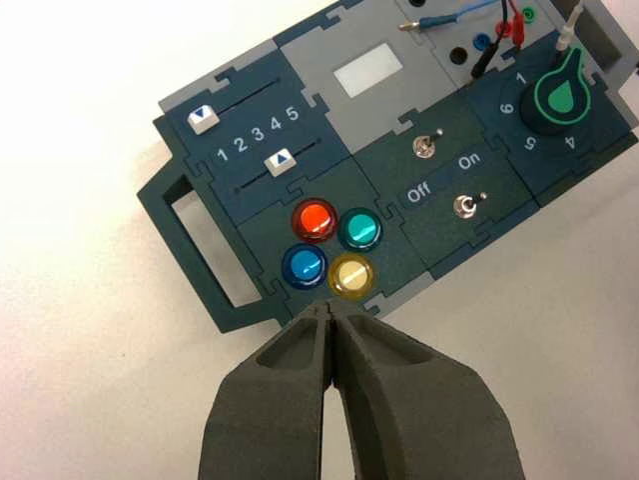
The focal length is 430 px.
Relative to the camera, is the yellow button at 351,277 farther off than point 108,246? no
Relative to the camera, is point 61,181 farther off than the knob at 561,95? yes
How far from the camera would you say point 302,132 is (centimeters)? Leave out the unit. 31.8
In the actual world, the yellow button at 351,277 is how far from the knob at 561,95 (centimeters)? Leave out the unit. 20.1
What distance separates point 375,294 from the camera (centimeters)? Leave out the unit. 30.8
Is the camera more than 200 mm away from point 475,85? yes
